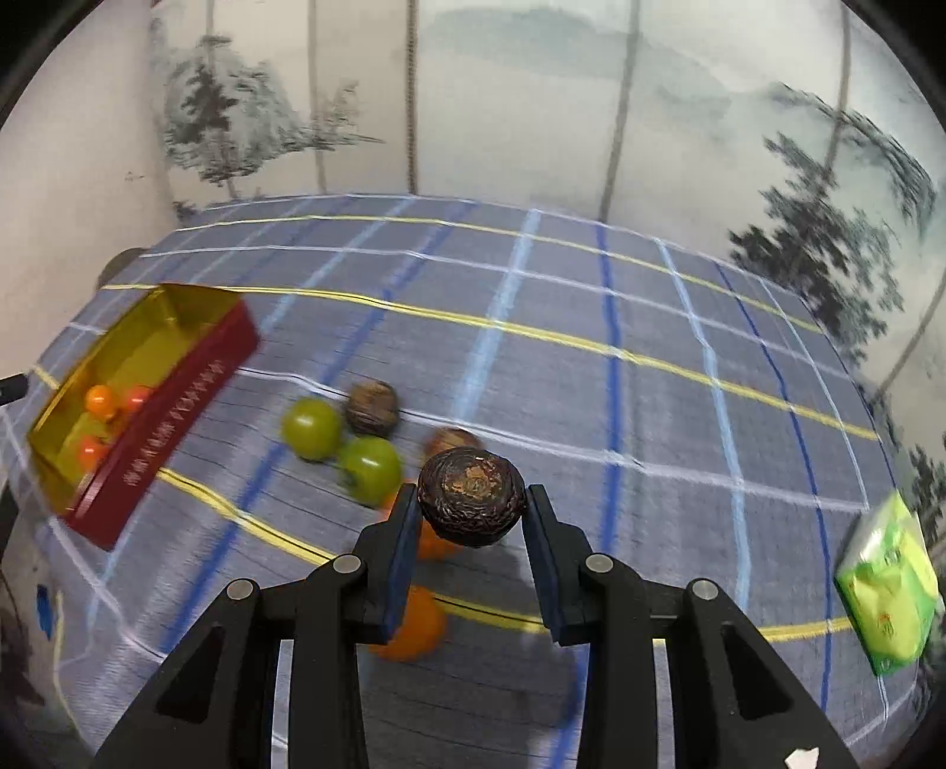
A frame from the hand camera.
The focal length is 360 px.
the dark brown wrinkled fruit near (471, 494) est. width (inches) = 1.4
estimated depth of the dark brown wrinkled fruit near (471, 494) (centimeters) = 10.6
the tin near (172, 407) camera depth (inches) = 7.7
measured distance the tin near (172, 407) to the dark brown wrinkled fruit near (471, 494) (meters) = 0.234
